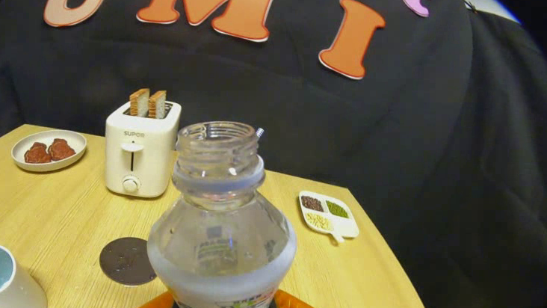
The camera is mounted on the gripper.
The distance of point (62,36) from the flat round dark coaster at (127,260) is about 76.2 centimetres.
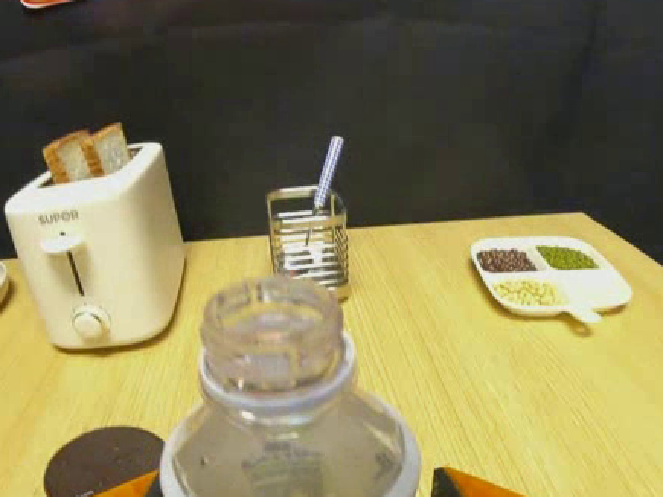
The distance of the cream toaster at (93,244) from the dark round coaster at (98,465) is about 19.0 centimetres.
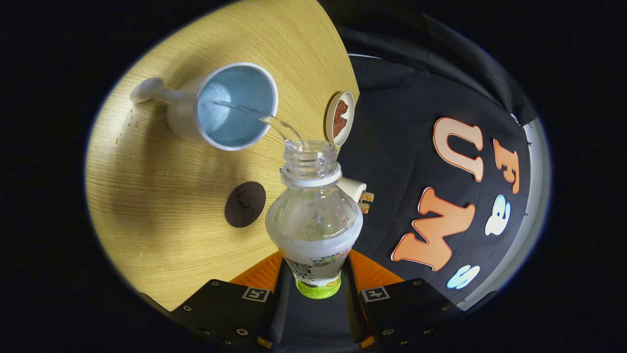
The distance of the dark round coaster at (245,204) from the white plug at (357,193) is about 26.3 centimetres.
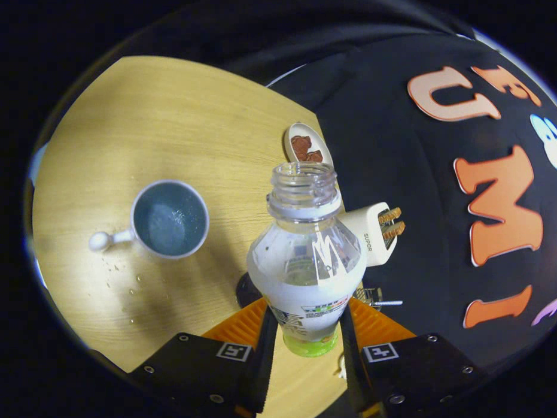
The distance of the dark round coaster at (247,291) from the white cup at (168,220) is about 17.4 centimetres.
